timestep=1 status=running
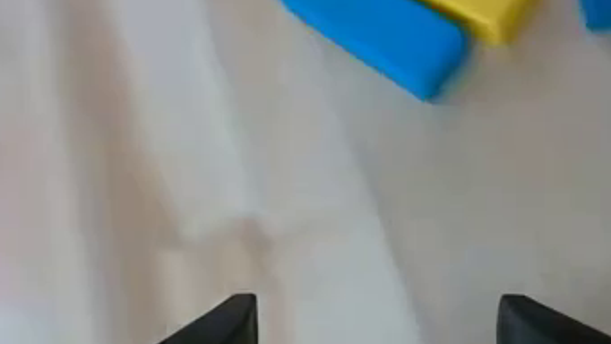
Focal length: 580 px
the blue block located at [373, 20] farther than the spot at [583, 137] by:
2.8 cm
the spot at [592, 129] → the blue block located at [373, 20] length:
8.2 cm
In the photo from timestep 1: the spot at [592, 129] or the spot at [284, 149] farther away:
the spot at [284, 149]
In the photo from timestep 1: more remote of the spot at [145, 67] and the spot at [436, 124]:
the spot at [145, 67]
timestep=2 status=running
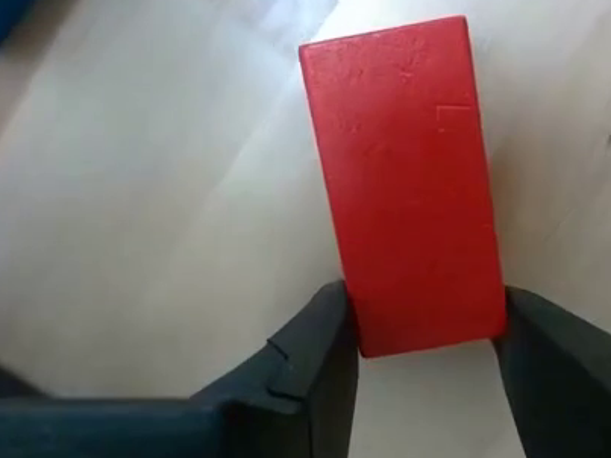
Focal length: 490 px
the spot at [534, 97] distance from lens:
9.2 cm
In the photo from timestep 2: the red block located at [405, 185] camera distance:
8.4 cm
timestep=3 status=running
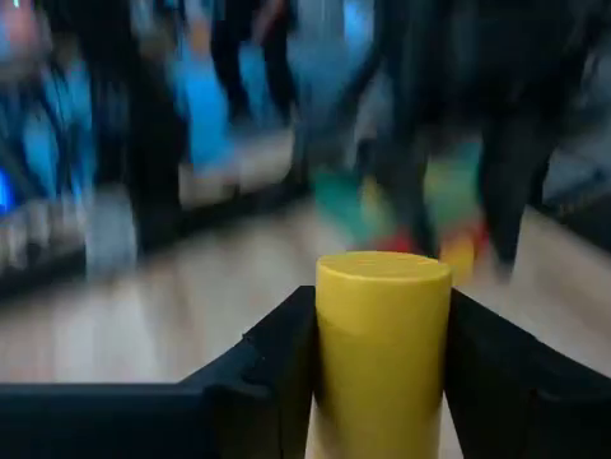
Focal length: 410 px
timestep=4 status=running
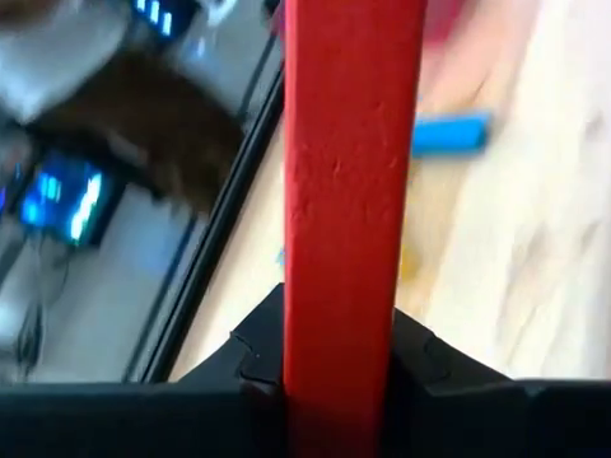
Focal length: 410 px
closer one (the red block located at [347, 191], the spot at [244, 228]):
the red block located at [347, 191]
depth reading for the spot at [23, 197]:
239.1 cm
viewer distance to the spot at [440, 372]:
6.3 cm
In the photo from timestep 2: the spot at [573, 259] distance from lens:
9.7 cm
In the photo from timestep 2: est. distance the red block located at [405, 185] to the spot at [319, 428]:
4.2 cm
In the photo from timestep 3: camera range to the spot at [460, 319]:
8.2 cm
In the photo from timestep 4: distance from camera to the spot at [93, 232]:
244.5 cm
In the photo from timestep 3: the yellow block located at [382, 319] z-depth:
7.8 cm
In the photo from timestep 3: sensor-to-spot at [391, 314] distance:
7.7 cm
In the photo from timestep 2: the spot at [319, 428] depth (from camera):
6.6 cm
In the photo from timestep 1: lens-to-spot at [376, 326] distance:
18.7 cm
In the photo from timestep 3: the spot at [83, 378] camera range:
35.1 cm
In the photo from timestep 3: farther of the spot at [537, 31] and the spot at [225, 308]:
the spot at [225, 308]
